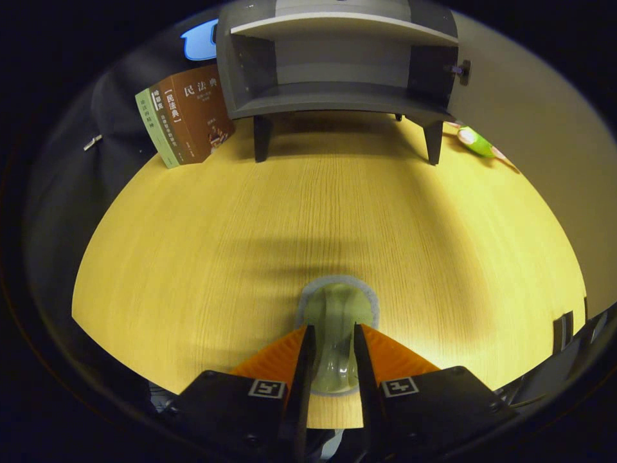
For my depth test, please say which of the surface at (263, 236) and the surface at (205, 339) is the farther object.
The farther one is the surface at (263, 236).
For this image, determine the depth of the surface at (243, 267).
Somewhere near 20.5 centimeters.
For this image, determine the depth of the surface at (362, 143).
It's roughly 33.9 centimeters from the lens.
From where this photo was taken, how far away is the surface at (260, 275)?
The depth is 19.8 centimeters.
